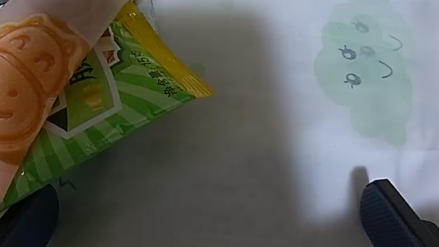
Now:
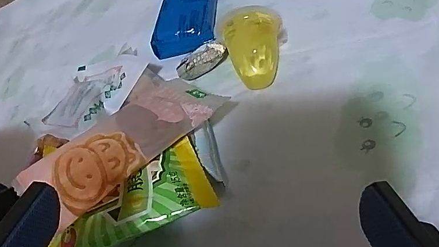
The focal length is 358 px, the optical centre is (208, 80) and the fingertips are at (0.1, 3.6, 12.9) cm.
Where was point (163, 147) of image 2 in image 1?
[107, 20]
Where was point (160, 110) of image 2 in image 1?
out of view
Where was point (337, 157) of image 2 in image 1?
[317, 84]
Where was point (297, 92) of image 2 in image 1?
out of view
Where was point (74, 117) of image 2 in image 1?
out of view
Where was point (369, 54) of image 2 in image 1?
out of view
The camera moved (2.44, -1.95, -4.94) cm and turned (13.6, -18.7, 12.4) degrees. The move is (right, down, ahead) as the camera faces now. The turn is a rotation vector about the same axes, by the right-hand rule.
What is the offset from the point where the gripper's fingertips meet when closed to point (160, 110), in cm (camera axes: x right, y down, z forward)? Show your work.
Same point in image 1: out of view, so can't triangulate
Estimated depth ≈ 18.4 cm
Right of the camera = (x - centre x) × depth / focal length = (160 - 208) × 18.4 / 358 = -2.5 cm
Down from the camera = (y - centre y) × depth / focal length = (110 - 80) × 18.4 / 358 = 1.5 cm
From the fingertips = (right, down, depth) - fingertips = (-2.5, 1.5, 18.4) - (0.1, 3.6, 12.9) = (-2.6, -2.1, 5.5) cm
Between the fingers? no
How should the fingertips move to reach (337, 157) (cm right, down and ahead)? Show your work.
Same point in image 1: (317, 84)
Lens distortion: large, but it mostly cancels out here
With the camera's turn undone = (317, 84) rotated by (-13.6, 18.7, -12.4) degrees = (477, 136)
Shift in x = 477 - 337 = 140 px
Pixels from centre = 477 - 208 = 269 px
Depth = (focal length × move right - pixels from centre × move ahead) / shift = (358 × 2.44 - 269 × (-4.94)) / 140 = (873.52 - (-1328.86)) / 140 = 2202.38 / 140 = 15.7 cm
Right of the camera ≈ 6.0 cm
Down from the camera ≈ 3.6 cm
From the fingertips = (right, down, depth) - fingertips = (6.0, 3.6, 15.7) - (0.1, 3.6, 12.9) = (5.9, 0.0, 2.8) cm
Between the fingers? no
